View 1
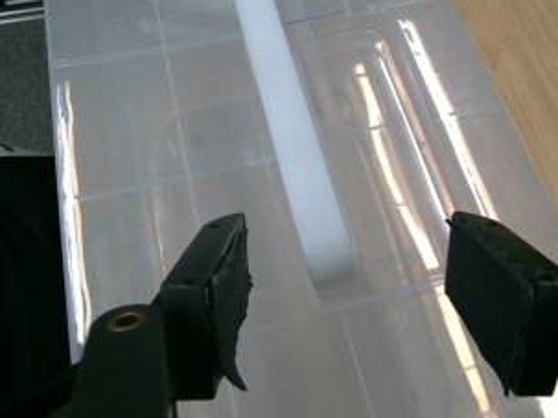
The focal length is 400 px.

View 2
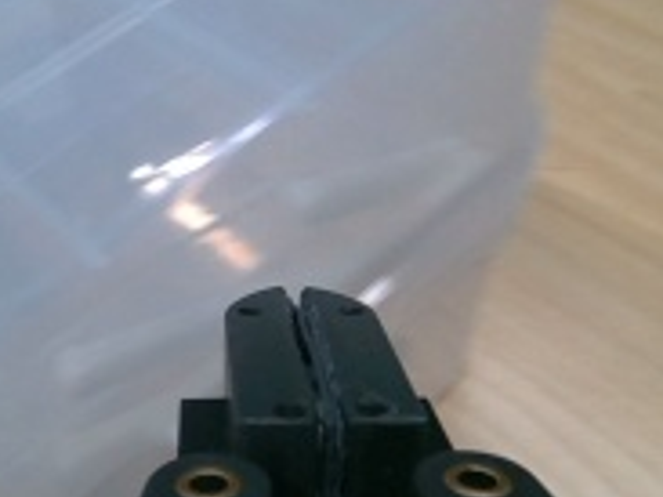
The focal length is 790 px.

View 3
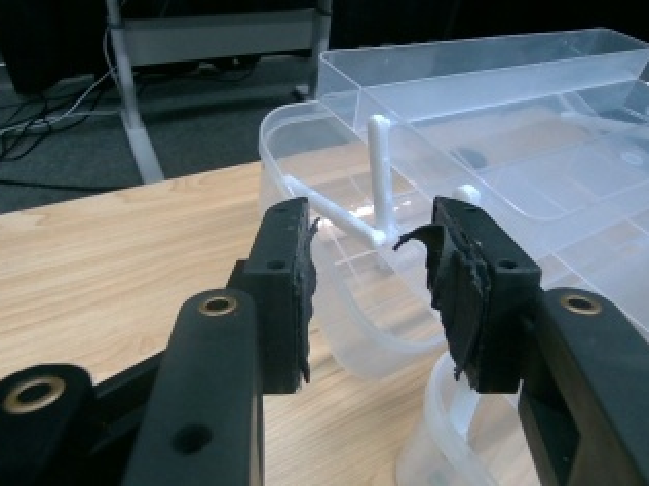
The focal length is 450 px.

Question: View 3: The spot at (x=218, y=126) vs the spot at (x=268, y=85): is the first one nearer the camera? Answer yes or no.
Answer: Yes.

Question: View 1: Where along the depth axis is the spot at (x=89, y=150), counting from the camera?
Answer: ~14.3 inches.

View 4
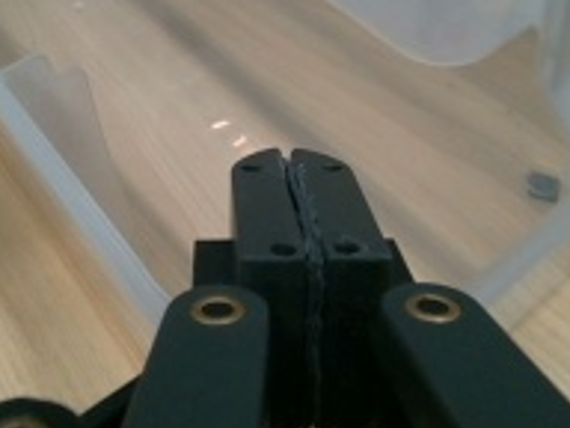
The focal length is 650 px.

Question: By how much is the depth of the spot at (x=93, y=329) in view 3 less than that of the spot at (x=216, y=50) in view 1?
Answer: 2.7 inches.

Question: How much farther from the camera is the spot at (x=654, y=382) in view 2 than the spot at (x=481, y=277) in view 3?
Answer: 8.4 inches.

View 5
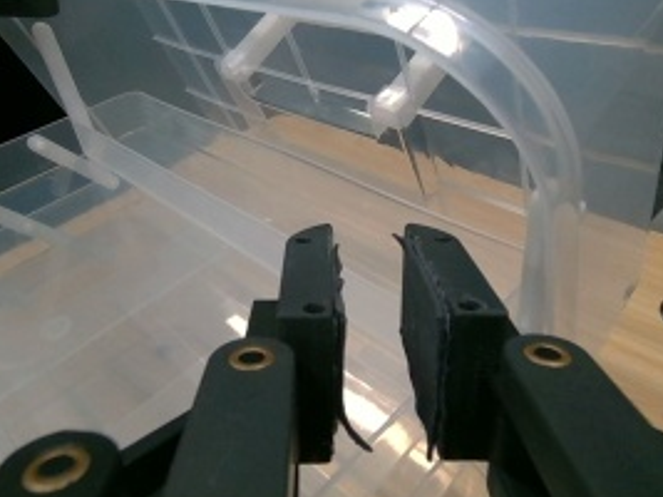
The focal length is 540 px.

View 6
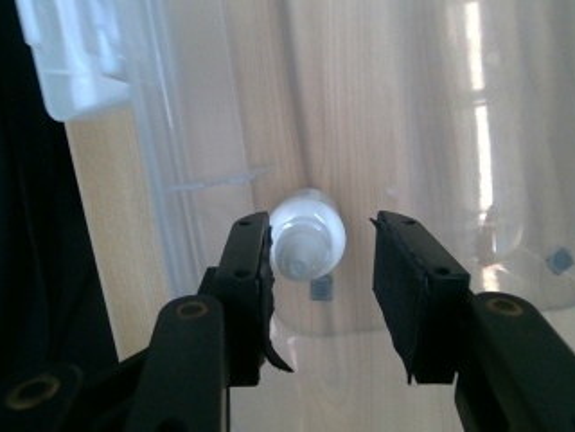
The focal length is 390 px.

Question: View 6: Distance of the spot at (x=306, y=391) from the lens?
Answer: ~8.4 inches.

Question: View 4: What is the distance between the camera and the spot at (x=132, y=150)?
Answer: ~9.9 inches.

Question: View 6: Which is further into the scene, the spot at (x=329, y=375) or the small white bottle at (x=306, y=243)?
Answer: The spot at (x=329, y=375).

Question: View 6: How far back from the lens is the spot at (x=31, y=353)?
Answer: ~10.9 inches.

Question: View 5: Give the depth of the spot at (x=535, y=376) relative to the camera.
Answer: ~2.6 inches.

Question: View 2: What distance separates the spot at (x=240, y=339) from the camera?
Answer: ~3.7 inches.

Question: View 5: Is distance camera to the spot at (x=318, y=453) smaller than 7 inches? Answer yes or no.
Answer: Yes.

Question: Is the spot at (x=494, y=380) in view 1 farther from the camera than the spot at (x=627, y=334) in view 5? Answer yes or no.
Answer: No.

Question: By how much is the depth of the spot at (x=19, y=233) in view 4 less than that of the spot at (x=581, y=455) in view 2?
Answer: 1.9 inches.

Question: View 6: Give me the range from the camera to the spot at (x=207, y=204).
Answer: ~7.8 inches.

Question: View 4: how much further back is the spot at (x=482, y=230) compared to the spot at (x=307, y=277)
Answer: ~6.0 inches.

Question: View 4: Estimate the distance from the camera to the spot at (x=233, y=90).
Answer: ~10.7 inches.

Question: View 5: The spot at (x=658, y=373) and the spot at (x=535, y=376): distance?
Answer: ~14.1 inches.

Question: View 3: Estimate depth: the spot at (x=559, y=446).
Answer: ~2.7 inches.

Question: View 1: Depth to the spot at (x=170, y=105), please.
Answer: ~14.8 inches.

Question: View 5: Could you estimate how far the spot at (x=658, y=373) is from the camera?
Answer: ~14.3 inches.

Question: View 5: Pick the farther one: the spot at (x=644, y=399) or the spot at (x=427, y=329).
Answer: The spot at (x=644, y=399).

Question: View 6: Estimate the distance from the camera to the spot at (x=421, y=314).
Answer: ~2.9 inches.

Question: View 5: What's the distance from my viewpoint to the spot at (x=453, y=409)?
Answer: ~3.1 inches.

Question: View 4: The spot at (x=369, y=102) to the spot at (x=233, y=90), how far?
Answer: ~2.3 inches.

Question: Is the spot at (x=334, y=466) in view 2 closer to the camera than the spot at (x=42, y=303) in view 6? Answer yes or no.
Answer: Yes.

